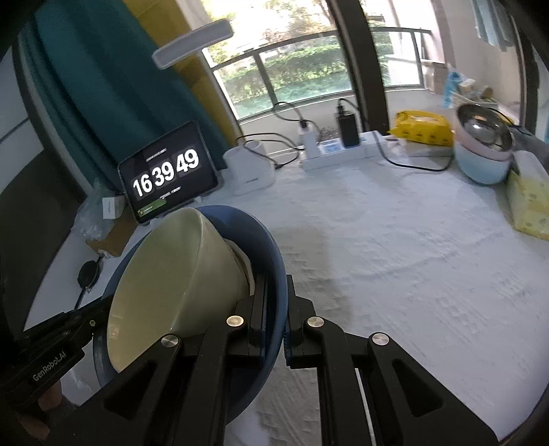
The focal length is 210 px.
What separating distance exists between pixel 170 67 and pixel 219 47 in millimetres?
1639

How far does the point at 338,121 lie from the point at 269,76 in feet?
5.502

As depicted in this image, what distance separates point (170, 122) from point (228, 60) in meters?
1.585

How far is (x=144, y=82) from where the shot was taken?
0.336 m

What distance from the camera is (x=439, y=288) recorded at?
173 mm

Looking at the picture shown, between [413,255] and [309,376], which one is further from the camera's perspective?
[413,255]

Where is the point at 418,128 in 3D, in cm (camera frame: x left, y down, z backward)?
(-28.6, -18.6, -30.6)

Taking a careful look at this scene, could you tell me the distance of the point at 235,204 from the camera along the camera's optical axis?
16.55 inches

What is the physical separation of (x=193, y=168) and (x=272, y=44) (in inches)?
65.43

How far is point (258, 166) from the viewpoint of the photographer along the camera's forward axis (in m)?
0.441

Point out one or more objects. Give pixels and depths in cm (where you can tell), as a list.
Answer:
- tissue pack [528,202]
- yellow packet [422,129]: 30.2 cm
- bowl [178,274]

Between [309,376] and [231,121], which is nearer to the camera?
[309,376]

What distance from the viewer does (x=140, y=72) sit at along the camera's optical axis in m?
0.313

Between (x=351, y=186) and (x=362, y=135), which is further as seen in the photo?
(x=362, y=135)

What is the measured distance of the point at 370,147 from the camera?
0.374m

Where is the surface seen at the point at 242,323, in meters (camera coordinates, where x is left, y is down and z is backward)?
(0.011, 0.038, -0.075)

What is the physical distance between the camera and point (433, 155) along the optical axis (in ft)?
1.027

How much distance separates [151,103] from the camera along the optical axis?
387 mm
